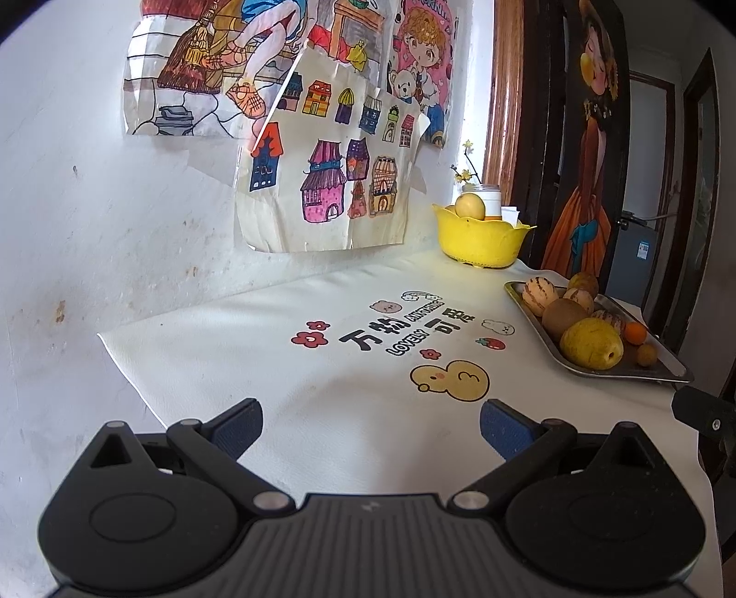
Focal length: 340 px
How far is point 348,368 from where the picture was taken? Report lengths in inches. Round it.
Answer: Approx. 10 in
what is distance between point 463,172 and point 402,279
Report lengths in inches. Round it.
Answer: Approx. 14 in
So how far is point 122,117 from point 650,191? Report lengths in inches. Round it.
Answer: Approx. 110 in
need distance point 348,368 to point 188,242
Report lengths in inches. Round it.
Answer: Approx. 8 in
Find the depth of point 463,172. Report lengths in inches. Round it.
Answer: Approx. 27 in
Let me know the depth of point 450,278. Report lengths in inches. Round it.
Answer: Approx. 22 in
